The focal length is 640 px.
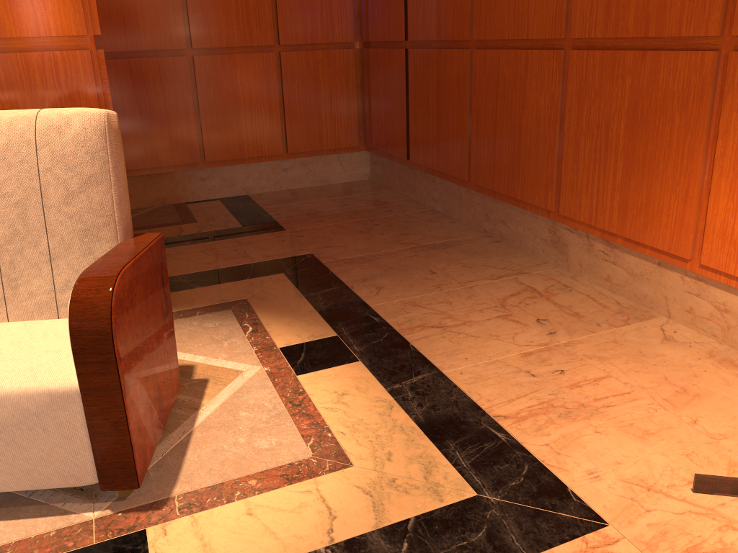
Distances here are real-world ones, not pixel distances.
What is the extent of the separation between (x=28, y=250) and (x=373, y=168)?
359 cm

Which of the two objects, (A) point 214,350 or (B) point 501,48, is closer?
(A) point 214,350

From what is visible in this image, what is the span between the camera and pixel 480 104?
3.54 meters

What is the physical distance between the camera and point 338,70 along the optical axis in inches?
193

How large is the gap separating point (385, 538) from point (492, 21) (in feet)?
8.75

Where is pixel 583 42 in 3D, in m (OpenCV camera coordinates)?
(0.93, -0.90, 2.76)

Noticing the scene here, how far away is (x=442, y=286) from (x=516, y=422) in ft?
3.69

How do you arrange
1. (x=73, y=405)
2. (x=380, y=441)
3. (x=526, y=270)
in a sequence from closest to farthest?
(x=73, y=405)
(x=380, y=441)
(x=526, y=270)

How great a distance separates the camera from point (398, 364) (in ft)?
7.60

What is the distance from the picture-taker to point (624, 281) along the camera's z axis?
9.20 ft

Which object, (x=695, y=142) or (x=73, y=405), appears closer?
(x=73, y=405)

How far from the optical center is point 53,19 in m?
2.22

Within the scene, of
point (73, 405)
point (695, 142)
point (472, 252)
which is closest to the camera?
point (73, 405)

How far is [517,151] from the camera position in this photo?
10.8 feet

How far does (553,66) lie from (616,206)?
73 cm

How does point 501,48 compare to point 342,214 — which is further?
point 342,214

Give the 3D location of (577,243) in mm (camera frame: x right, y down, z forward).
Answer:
(997, -38, 3050)

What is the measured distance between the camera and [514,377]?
2.20m

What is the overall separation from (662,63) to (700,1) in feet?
0.82

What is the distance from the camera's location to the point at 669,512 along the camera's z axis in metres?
1.57

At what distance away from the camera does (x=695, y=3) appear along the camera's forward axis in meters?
2.21

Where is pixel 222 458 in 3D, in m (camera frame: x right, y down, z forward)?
(-0.42, 0.60, 1.83)

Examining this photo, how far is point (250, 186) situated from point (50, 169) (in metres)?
3.13
